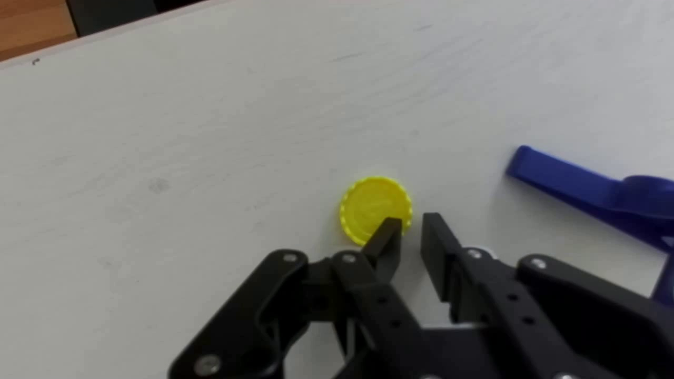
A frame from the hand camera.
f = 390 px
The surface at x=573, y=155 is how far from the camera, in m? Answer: Roughly 0.178 metres from the viewpoint.
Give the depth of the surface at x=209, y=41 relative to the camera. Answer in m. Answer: Its depth is about 0.165 metres.
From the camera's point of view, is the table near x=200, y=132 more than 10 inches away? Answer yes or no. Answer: no
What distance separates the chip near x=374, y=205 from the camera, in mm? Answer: 168 millimetres, roughly.
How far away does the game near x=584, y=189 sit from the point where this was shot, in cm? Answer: 15.6 centimetres from the camera.
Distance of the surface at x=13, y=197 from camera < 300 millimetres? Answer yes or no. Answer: yes
